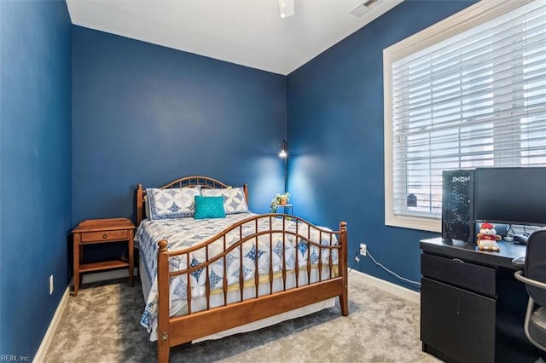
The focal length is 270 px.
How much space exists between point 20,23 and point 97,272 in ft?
8.49

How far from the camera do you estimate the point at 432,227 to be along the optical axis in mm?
2398

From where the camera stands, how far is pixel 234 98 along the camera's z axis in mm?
4148

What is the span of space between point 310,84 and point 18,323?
3.90m

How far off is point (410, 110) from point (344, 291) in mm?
1857

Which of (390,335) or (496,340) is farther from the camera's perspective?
(390,335)

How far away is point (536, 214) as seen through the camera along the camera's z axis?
1.63 meters

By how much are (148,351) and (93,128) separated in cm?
264

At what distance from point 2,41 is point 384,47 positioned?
3.02 m

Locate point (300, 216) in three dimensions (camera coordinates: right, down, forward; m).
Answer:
(0.43, 0.54, 4.20)

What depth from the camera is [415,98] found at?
2643mm

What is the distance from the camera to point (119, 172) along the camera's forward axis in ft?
11.0

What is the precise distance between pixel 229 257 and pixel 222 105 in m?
2.81

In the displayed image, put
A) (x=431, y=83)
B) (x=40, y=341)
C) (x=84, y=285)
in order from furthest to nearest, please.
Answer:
(x=84, y=285)
(x=431, y=83)
(x=40, y=341)

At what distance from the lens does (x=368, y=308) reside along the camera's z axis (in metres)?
2.42

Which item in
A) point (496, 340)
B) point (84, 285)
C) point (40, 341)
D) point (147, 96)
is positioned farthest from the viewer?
point (147, 96)

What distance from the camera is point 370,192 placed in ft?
10.0

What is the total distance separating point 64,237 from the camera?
2674mm

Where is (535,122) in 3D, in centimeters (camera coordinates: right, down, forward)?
(182, -41, 188)

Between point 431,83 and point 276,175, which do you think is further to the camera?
point 276,175

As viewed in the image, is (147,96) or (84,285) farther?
(147,96)

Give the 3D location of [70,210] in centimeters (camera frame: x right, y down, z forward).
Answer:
(-227, 33, 303)

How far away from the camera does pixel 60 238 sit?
251 cm
